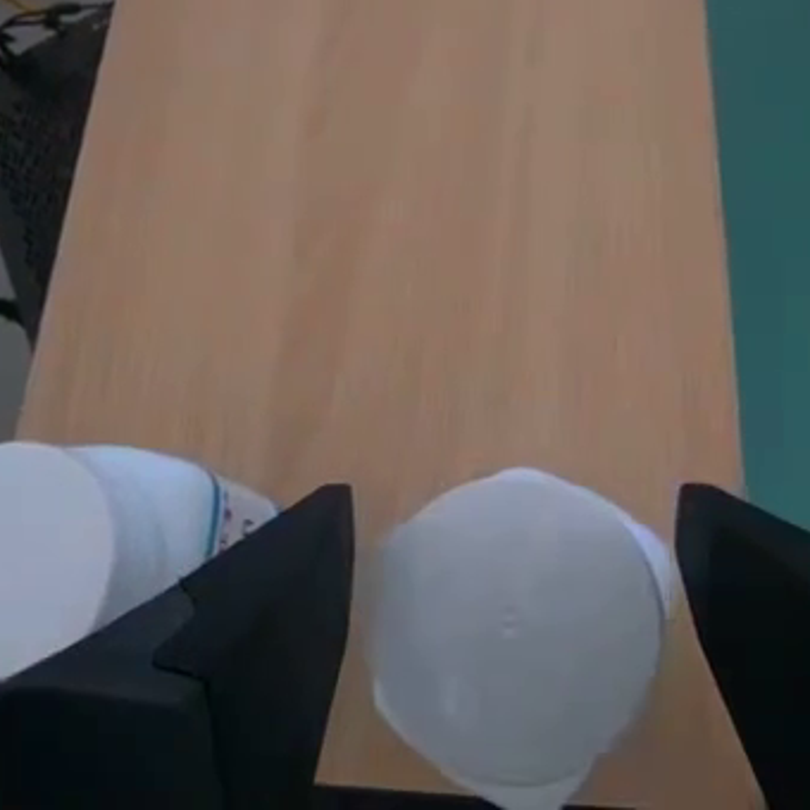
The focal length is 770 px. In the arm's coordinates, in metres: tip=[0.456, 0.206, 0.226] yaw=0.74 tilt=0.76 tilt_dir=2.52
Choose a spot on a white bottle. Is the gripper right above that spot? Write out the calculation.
White bottle: at (51, 534)
Spot straight below the gripper: (556, 594)
Offset right in the picture ~ -0.067 m
Offset up in the picture ~ -0.001 m
Picture right, in the arm's axes = (cos(yaw), sin(yaw)) = (cos(0.74), sin(0.74)) = (0.738, 0.674)
Picture up, in the arm's axes = (-sin(yaw), cos(yaw)) = (-0.674, 0.738)
Move = offset right * picture right + offset up * picture up = -0.067 * (0.738, 0.674) + (-0.001) * (-0.674, 0.738) = (-0.049, -0.046) m
Goal = tip + move = (0.456, 0.206) + (-0.049, -0.046) = (0.407, 0.160) m
Length of the move = sqrt((-0.049)**2 + (-0.046)**2) = 0.067 m
Lined up (within 0.02 m)? 0.067 >= 0.02, so no
